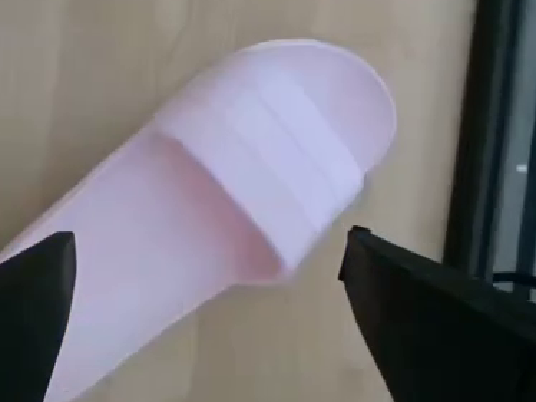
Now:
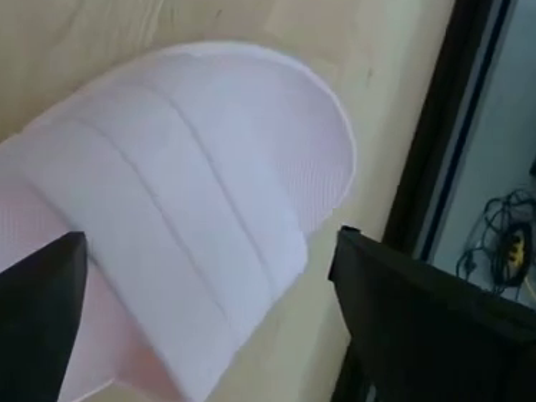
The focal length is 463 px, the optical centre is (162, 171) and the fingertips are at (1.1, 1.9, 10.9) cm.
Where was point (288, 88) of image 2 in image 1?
[335, 66]
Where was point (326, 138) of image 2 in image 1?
[373, 100]
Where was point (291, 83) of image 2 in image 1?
[337, 63]
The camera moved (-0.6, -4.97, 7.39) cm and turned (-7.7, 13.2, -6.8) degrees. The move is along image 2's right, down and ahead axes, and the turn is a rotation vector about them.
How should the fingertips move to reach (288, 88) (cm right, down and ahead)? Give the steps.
Same point in image 1: (335, 66)
Lens distortion: small
Corrected for the turn = (335, 66) rotated by (7.7, -13.2, 6.8) degrees = (240, 21)
Shift in y = 21 − 88 = -67 px
Pixels from centre = 21 − 171 = -150 px
Depth = (focal length × move down − pixels from centre × move ahead) ÷ shift = (463 × (-4.97) − (-150) × 7.39) ÷ (-67) = (-2301.11 − (-1108.5)) ÷ (-67) = -1192.61 ÷ (-67) = 17.8 cm
Right of the camera = (x − centre x) × depth ÷ focal length = (288 − 162) × 17.8 ÷ 463 = 4.8 cm
Down from the camera = (y − centre y) × depth ÷ focal length = (88 − 171) × 17.8 ÷ 463 = -3.2 cm
From the fingertips = (right, down, depth) − fingertips = (4.8, -3.2, 17.8) − (1.1, 1.9, 10.9) = (3.7, -5.1, 6.9) cm
Would the fingertips close on that exact spot? no
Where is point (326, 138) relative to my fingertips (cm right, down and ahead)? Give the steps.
Same point in image 1: (373, 100)
Lens distortion: small
Corrected for the turn = (373, 100) rotated by (7.7, -13.2, 6.8) degrees = (268, 61)
Shift in y = 61 − 138 = -77 px
Pixels from centre = 61 − 171 = -110 px
Depth = (focal length × move down − pixels from centre × move ahead) ÷ shift = (463 × (-4.97) − (-110) × 7.39) ÷ (-77) = (-2301.11 − (-812.9)) ÷ (-77) = -1488.21 ÷ (-77) = 19.3 cm
Right of the camera = (x − centre x) × depth ÷ focal length = (326 − 162) × 19.3 ÷ 463 = 6.8 cm
Down from the camera = (y − centre y) × depth ÷ focal length = (138 − 171) × 19.3 ÷ 463 = -1.4 cm
From the fingertips = (right, down, depth) − fingertips = (6.8, -1.4, 19.3) − (1.1, 1.9, 10.9) = (5.7, -3.3, 8.4) cm
Would the fingertips close on that exact spot? no
